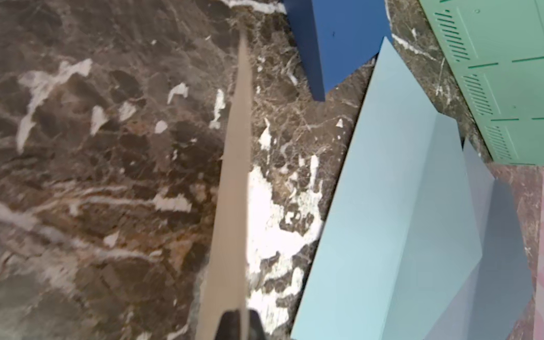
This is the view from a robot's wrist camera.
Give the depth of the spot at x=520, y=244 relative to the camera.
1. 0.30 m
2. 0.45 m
2
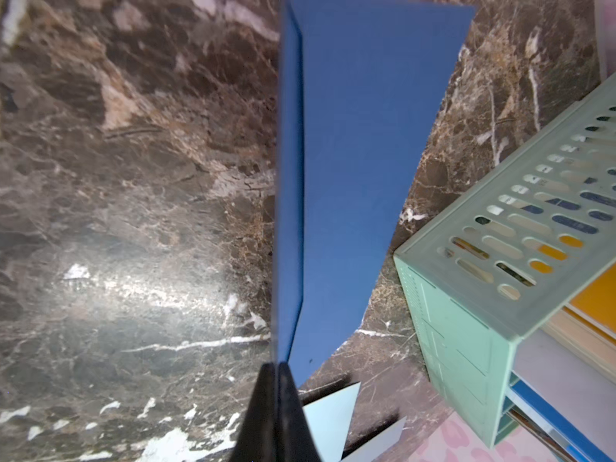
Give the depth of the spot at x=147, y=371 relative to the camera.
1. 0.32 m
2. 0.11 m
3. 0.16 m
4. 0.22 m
3
